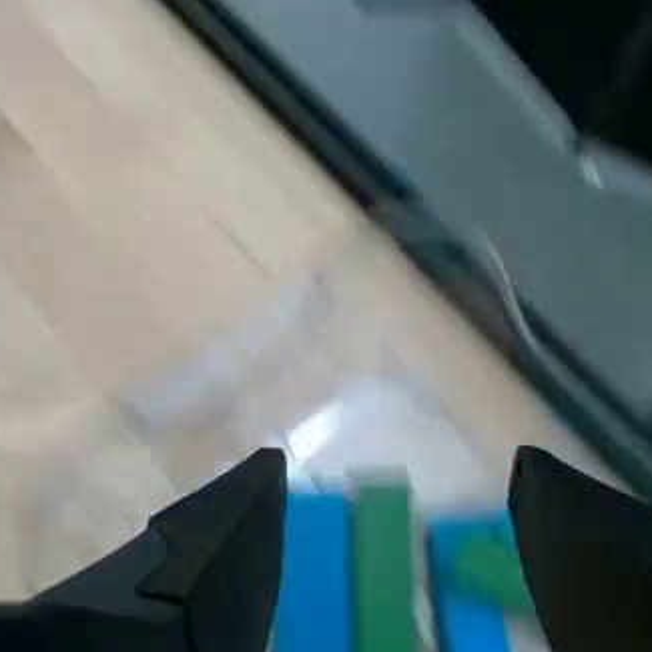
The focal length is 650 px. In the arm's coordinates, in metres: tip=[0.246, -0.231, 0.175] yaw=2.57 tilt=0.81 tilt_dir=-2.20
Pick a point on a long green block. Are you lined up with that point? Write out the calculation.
Long green block: pixel (386, 646)
Spot straight below the gripper: (351, 583)
Gap right in the picture ≈ 0.013 m
Gap up in the picture ≈ -0.022 m
Picture right, in the arm's axes = (cos(yaw), sin(yaw)) = (cos(2.57), sin(2.57)) = (-0.841, 0.541)
Picture up, in the arm's axes = (-sin(yaw), cos(yaw)) = (-0.541, -0.841)
Move = gap right × picture right + gap up × picture up = 0.013 × (-0.841, 0.541) + (-0.022) × (-0.541, -0.841) = (0.001, 0.026) m
Target = tip + move = (0.246, -0.231) + (0.001, 0.026) = (0.247, -0.205) m
Length of the move = √(0.001² + 0.026²) = 0.026 m
Lined up (within 0.02 m)? 0.026 ≥ 0.02, so no
